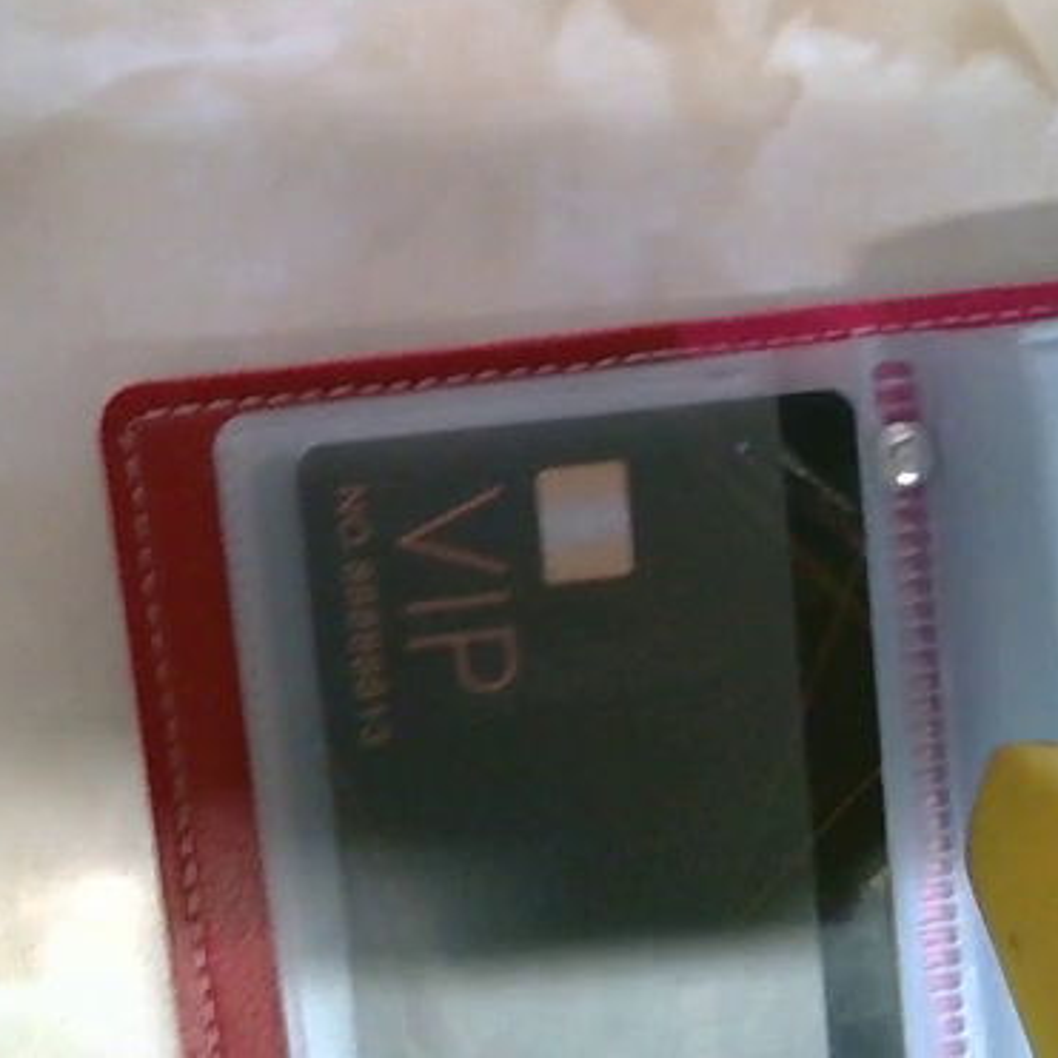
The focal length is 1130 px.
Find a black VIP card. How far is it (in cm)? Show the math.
Location: (591, 623)
Edges: (332, 762), (875, 721)
Size in pixels = √((875 − 332)² + (762 − 721)²) = 545 px
Actual size ≈ 5.5 cm
Distance from the camera = focal length × actual size ÷ size in pixels = 1130 × 5.5 ÷ 545 = 11.4 cm
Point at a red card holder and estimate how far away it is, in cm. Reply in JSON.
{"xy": [161, 429], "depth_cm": 11.5}
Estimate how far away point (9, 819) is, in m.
0.119
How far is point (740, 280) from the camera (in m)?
0.115
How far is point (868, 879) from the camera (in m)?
0.114
